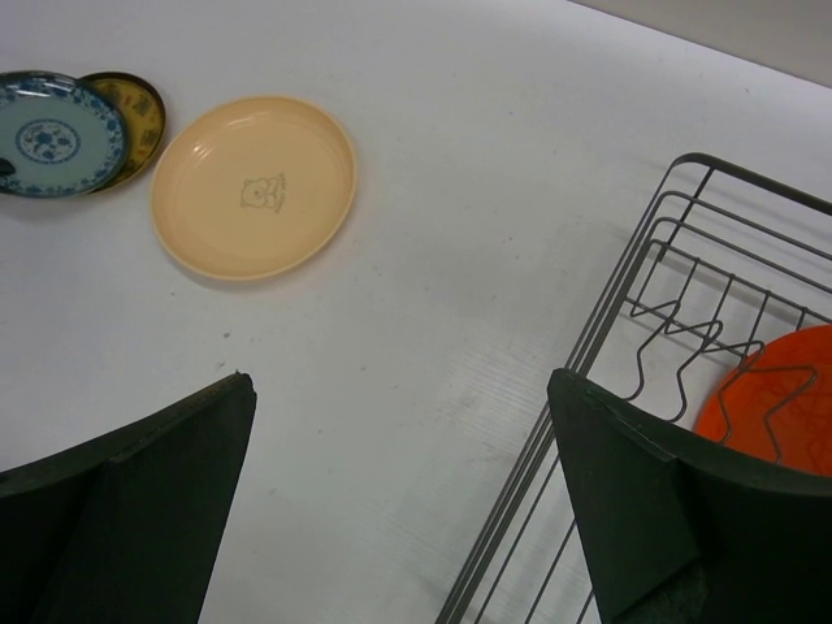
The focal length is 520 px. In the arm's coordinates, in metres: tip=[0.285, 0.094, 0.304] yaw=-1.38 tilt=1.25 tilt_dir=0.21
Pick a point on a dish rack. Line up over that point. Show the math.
Dish rack: at (723, 269)
Going straight down, the gripper lands at: (434, 467)
Error right in the image ≈ 0.256 m
Error up in the image ≈ 0.159 m
Image right, in the arm's axes = (cos(yaw), sin(yaw)) = (cos(-1.38), sin(-1.38)) = (0.190, -0.982)
Image up, in the arm's axes = (-sin(yaw), cos(yaw)) = (0.982, 0.190)
Move = error right × image right + error up × image up = 0.256 × (0.190, -0.982) + 0.159 × (0.982, 0.190) = (0.205, -0.221) m
Target = tip + move = (0.285, 0.094) + (0.205, -0.221) = (0.490, -0.127) m
Length of the move = √(0.205² + (-0.221)²) = 0.301 m
Lined up before moving (within 0.02 m)? 0.301 ≥ 0.02, so no
